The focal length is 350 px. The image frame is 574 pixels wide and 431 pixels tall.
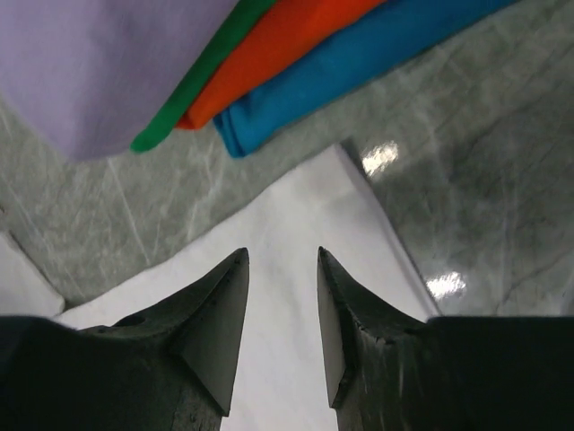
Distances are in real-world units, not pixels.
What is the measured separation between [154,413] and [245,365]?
19.8cm

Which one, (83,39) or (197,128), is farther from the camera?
(197,128)

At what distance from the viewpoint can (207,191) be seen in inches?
8.55

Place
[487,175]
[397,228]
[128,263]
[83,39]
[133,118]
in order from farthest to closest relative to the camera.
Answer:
[128,263] → [397,228] → [487,175] → [133,118] → [83,39]

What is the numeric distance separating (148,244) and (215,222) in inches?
3.11

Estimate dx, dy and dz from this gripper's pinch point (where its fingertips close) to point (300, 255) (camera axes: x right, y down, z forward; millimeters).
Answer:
(8, 4, 44)

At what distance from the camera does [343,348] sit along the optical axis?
0.070m

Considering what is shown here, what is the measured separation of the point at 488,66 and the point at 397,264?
0.088 metres

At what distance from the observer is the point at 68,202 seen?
1.033 feet

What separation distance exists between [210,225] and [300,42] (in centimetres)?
13.6

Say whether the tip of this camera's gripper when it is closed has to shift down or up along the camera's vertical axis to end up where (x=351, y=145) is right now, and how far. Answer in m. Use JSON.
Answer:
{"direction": "up", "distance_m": 0.050}

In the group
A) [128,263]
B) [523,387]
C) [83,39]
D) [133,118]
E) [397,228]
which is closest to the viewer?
[523,387]

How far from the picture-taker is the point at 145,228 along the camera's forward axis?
0.862 feet

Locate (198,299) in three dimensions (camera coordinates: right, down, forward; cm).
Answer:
(-2.5, 2.2, 9.1)

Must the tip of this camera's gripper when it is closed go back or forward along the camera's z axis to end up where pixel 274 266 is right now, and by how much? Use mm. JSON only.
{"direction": "forward", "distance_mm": 56}

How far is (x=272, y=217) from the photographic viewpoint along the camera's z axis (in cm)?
19.6

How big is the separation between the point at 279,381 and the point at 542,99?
0.210 m

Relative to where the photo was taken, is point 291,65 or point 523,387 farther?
point 291,65

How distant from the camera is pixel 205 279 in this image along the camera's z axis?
10.7cm

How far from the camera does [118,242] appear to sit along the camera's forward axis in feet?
0.948

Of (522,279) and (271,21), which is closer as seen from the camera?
(271,21)

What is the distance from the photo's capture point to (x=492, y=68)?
124 millimetres

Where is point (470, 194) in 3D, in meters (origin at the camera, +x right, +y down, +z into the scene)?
(0.070, -0.008, 0.140)

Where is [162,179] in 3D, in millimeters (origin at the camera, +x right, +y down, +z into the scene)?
(-89, -23, 237)

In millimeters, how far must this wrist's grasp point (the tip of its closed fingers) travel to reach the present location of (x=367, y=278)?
51

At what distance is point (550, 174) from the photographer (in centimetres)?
12.4

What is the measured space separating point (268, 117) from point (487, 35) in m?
0.089
